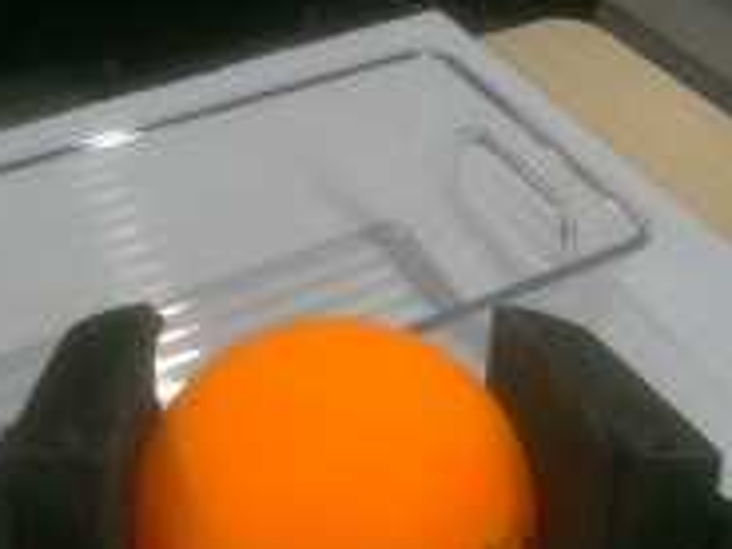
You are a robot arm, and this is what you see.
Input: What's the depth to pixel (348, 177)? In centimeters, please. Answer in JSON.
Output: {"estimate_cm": 30}
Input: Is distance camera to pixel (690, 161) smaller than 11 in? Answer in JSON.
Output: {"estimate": false}
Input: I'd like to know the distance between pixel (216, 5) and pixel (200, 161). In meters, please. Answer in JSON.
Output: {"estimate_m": 1.11}
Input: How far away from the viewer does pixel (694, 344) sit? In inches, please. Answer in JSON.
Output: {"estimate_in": 12}
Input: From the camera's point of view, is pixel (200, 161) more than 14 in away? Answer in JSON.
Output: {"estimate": false}
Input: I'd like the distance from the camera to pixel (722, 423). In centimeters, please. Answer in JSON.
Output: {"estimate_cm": 29}
